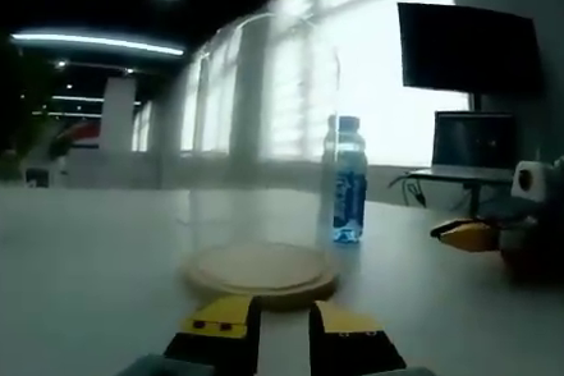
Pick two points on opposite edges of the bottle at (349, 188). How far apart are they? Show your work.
Real size ≈ 21.6 cm
Edges: (348, 242), (352, 117)
Size in the image = √((352 - 348)² + (242 - 117)²) = 125 px
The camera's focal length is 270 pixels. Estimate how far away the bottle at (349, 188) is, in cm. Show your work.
Distance from the camera = focal length · real size / size in the image = 270 · 21.6 / 125 = 46.7 cm
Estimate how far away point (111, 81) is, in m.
3.738
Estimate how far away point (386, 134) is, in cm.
148.6
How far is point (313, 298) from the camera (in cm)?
24.5
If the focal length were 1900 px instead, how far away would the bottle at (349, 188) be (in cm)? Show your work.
Distance from the camera = focal length · real size / size in the image = 1900 · 21.6 / 125 = 328.3 cm
